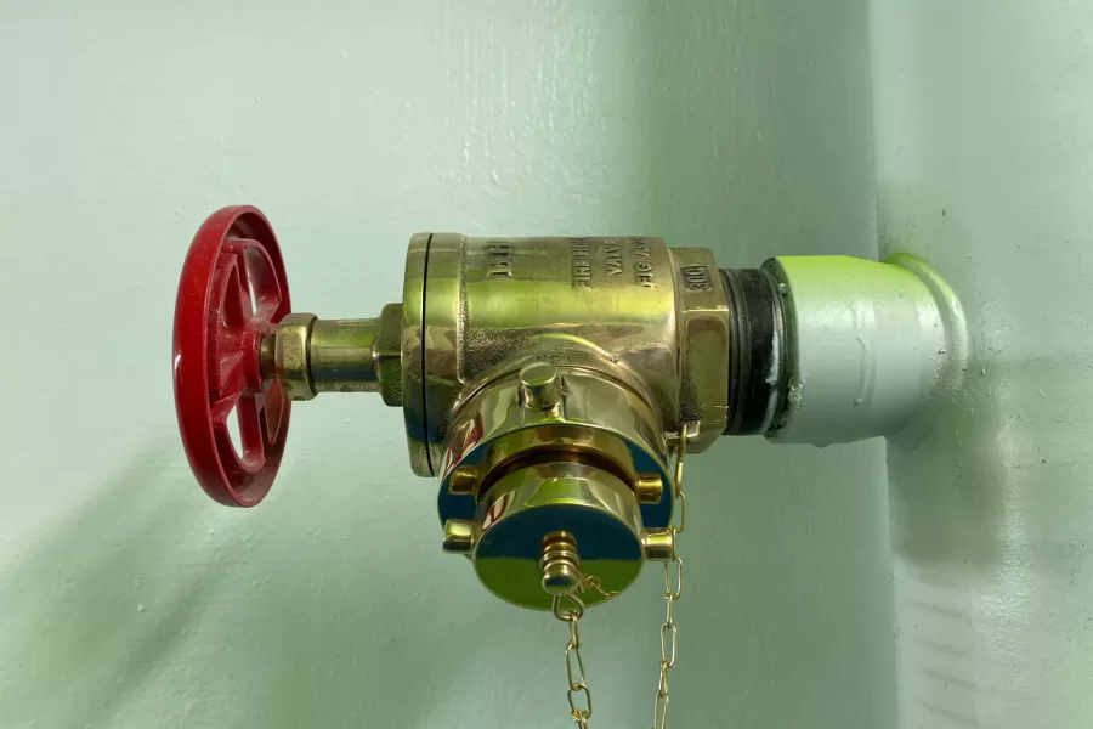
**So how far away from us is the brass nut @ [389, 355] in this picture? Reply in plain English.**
It's about 17.4 inches away.

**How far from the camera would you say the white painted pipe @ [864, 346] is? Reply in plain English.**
Approximately 18.0 inches.

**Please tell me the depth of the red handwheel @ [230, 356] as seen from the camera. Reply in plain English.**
Estimated at 17.5 inches.

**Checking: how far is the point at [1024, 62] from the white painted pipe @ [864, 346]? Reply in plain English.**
About 5.2 inches, straight-line.

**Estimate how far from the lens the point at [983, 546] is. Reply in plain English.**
Maybe 17.3 inches.

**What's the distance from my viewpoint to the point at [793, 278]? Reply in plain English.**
18.5 inches, roughly.

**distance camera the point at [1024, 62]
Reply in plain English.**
It's about 16.4 inches away.

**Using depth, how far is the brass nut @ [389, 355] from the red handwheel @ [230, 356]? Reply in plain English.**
Around 2.7 inches, point to point.

